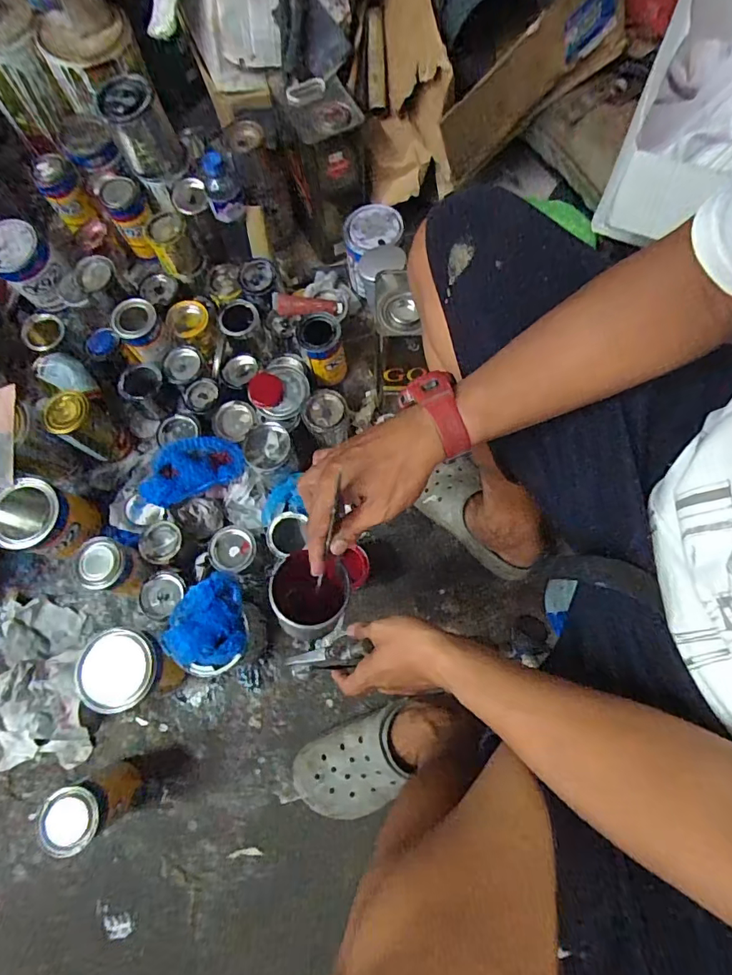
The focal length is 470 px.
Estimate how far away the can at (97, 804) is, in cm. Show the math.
Opposite edges: (41, 846), (135, 765)
Physical size ≈ 16.8 cm
Apparent size = √((135 − 41)² + (846 − 765)²) = 124 px
Depth = focal length × physical size / apparent size = 470 × 16.8 / 124 = 63.7 cm
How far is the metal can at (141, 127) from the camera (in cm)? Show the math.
Opposite edges: (114, 77), (168, 179)
Physical size ≈ 19.6 cm
Apparent size = √((168 − 114)² + (179 − 77)²) = 115 px
Depth = focal length × physical size / apparent size = 470 × 19.6 / 115 = 80.1 cm
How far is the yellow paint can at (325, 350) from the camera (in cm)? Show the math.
Opposite edges: (315, 314), (333, 387)
Physical size ≈ 13.2 cm
Apparent size = √((333 − 315)² + (387 − 314)²) = 75 px
Depth = focal length × physical size / apparent size = 470 × 13.2 / 75 = 82.7 cm
